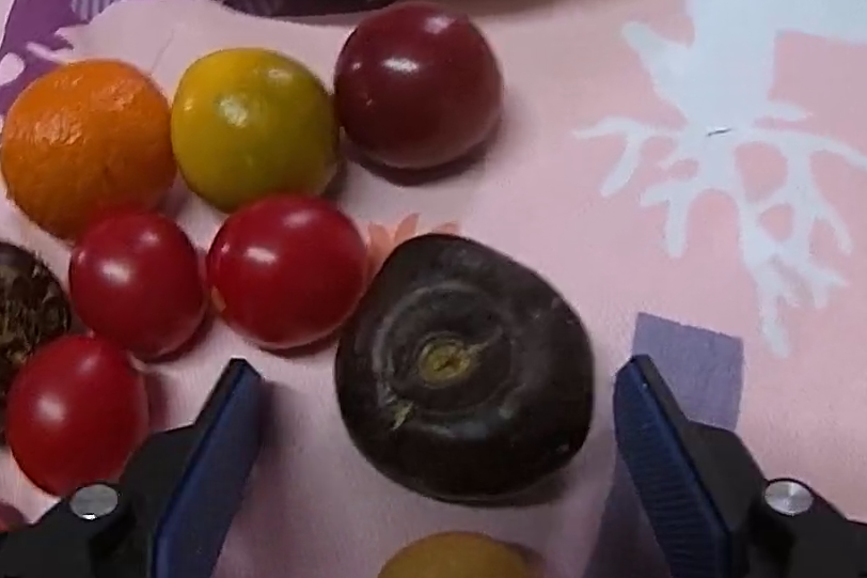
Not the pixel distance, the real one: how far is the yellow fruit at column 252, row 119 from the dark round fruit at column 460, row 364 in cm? approximately 6.6 centimetres
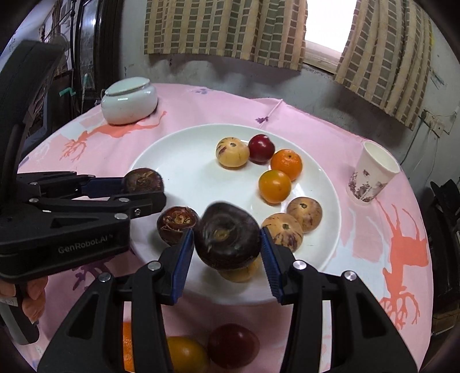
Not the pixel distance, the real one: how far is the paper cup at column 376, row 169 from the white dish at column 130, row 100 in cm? approximately 44.3 centimetres
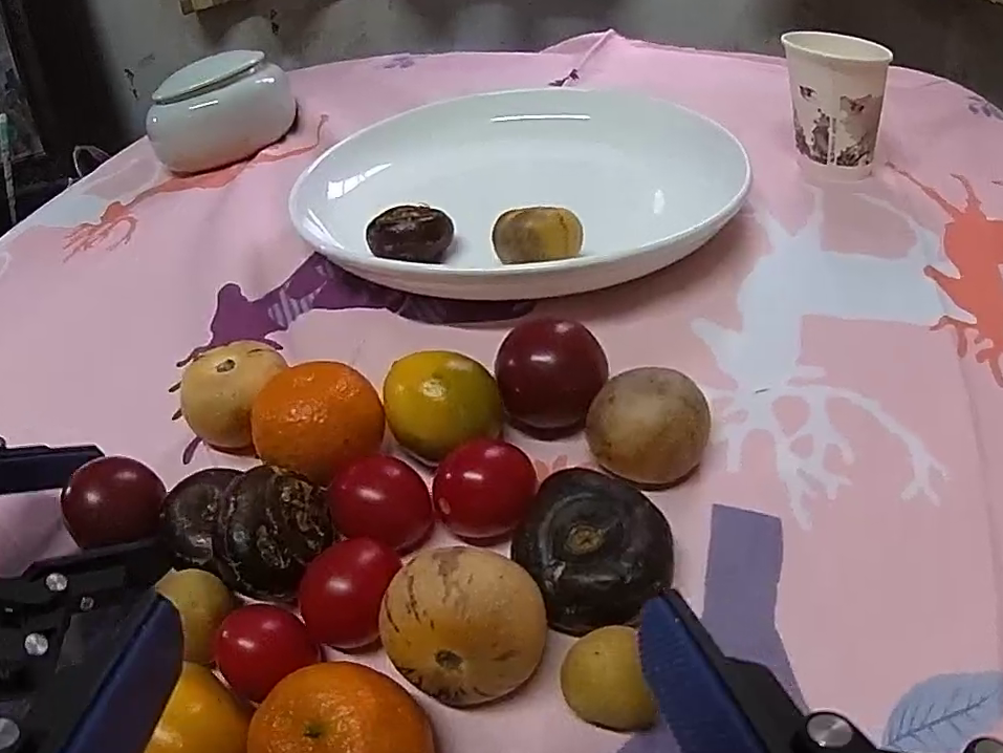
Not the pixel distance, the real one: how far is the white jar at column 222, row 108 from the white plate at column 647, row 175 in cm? approximately 35.0 centimetres
